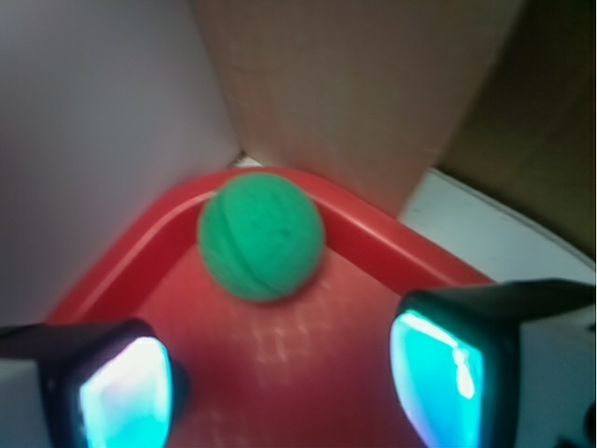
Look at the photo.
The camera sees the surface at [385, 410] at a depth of ten centimetres.
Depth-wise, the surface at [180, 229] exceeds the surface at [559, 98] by three centimetres.
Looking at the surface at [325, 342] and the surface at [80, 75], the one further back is the surface at [325, 342].
